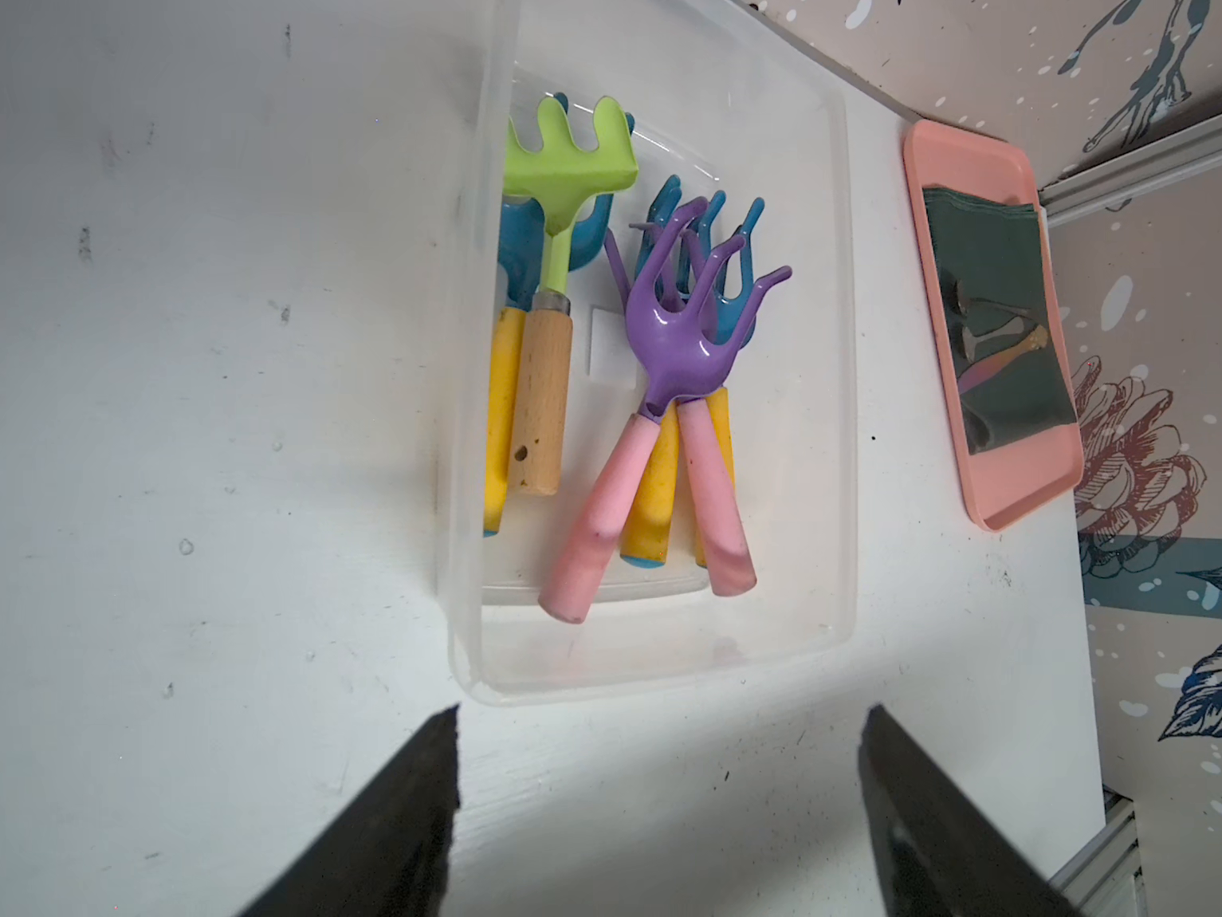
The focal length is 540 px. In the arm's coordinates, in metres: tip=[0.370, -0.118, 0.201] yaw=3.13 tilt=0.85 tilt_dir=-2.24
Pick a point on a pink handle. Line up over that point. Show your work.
Pink handle: pixel (576, 576)
Going straight down, the gripper lands at: (428, 605)
Offset right in the picture ≈ 0.060 m
Offset up in the picture ≈ 0.011 m
Picture right, in the arm's axes = (cos(yaw), sin(yaw)) = (cos(3.13), sin(3.13)) = (-1.000, 0.012)
Picture up, in the arm's axes = (-sin(yaw), cos(yaw)) = (-0.012, -1.000)
Move = offset right * picture right + offset up * picture up = 0.060 * (-1.000, 0.012) + 0.011 * (-0.012, -1.000) = (-0.060, -0.010) m
Target = tip + move = (0.370, -0.118) + (-0.060, -0.010) = (0.310, -0.128) m
Distance to move = sqrt((-0.060)^2 + (-0.010)^2) = 0.061 m
Lined up to begin with (within 0.02 m)? 0.061 >= 0.02, so no
